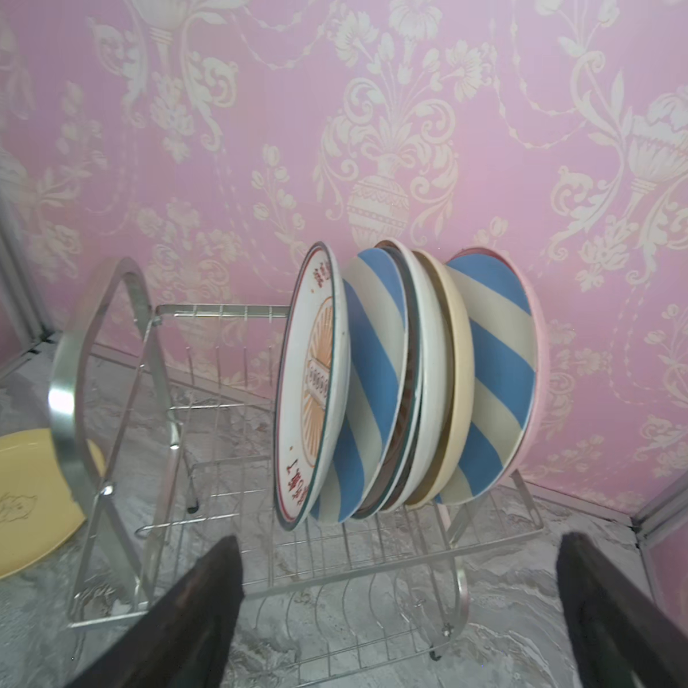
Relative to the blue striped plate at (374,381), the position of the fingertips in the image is lower.
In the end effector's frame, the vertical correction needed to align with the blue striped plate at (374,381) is 2 inches down.
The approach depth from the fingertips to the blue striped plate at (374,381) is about 6 inches.
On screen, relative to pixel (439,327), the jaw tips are lower.
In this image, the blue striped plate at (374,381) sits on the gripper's left.
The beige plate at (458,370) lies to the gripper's right.
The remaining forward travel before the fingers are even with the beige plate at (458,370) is 6 inches.
